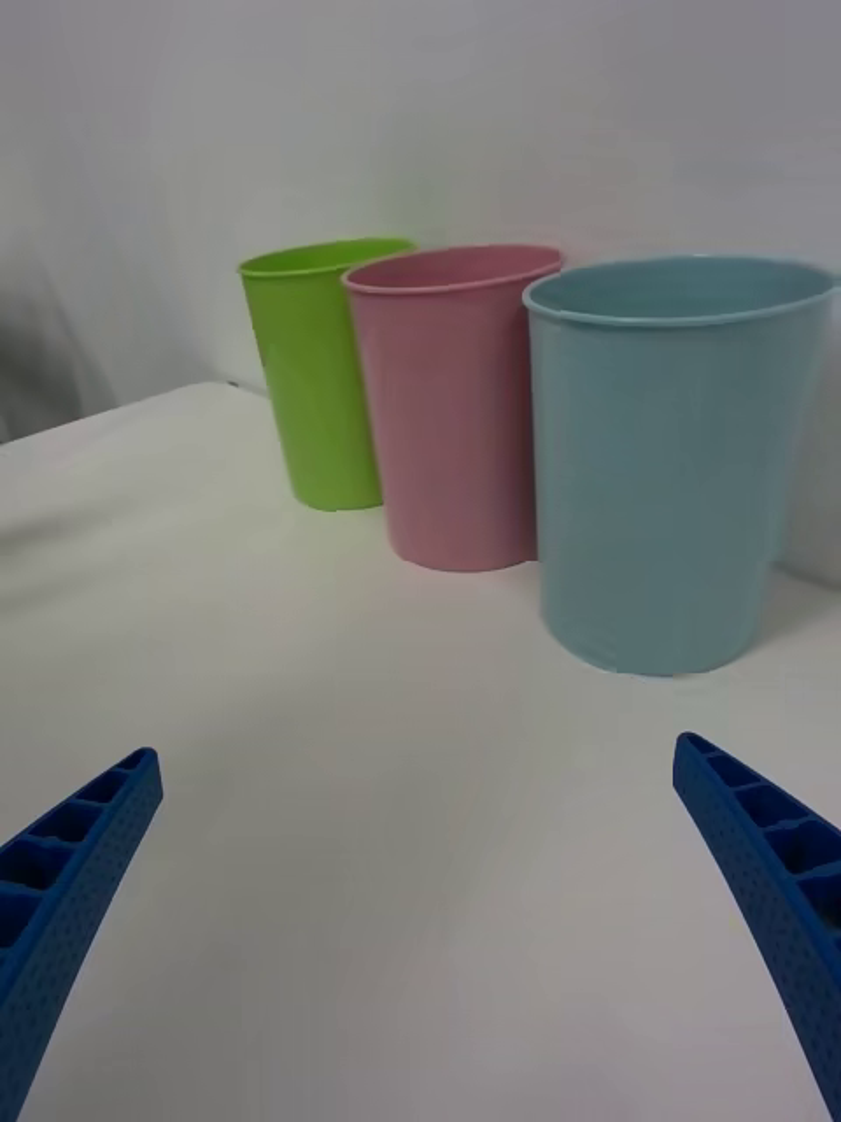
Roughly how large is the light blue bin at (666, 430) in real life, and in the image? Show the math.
True size ≈ 26.1 cm
Opposite edges: (677, 259), (700, 670)
Size in the image = √((700 - 677)² + (670 - 259)²) = 412 px
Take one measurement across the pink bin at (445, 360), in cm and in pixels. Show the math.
True size ≈ 26.1 cm
Opposite edges: (451, 248), (474, 569)
Size in the image = √((474 - 451)² + (569 - 248)²) = 322 px
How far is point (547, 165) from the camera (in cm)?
50.9
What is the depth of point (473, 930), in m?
0.31
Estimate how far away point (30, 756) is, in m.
0.43
